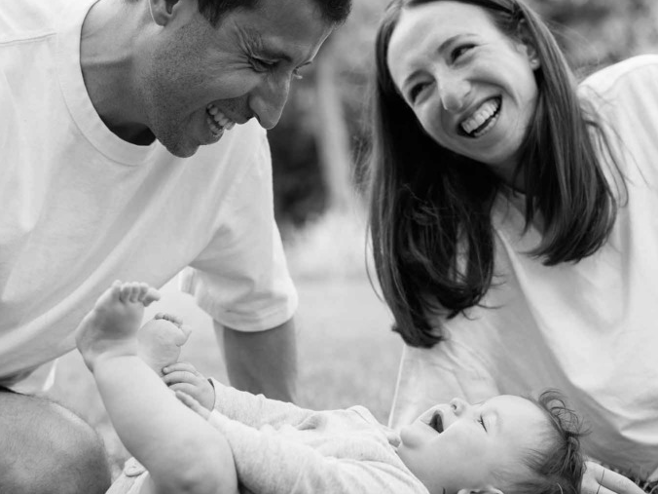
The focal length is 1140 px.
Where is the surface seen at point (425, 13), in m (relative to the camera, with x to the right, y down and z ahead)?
(0.27, -0.65, 3.17)

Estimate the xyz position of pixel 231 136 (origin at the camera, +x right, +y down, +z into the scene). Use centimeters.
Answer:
(-26, -29, 298)

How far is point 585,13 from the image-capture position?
59.4ft

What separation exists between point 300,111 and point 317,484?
19920mm

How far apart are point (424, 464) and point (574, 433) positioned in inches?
14.9

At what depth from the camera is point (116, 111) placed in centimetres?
269

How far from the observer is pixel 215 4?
2.51 meters

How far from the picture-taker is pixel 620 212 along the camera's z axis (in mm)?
3208

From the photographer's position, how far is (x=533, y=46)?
323 cm

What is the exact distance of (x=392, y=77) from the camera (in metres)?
3.26

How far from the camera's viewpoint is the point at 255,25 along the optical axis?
2500 millimetres

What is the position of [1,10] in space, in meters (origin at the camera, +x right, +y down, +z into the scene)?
(-0.76, -0.55, 2.63)

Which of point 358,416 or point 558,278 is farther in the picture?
point 558,278

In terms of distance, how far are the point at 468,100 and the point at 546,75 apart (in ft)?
0.87

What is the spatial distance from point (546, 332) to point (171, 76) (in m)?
1.28

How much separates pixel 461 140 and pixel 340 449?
1.05m

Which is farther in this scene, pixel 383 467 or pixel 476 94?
pixel 476 94

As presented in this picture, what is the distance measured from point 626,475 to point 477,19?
4.37 ft

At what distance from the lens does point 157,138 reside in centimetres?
273

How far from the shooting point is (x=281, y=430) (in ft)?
8.59

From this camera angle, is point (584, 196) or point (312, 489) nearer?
point (312, 489)
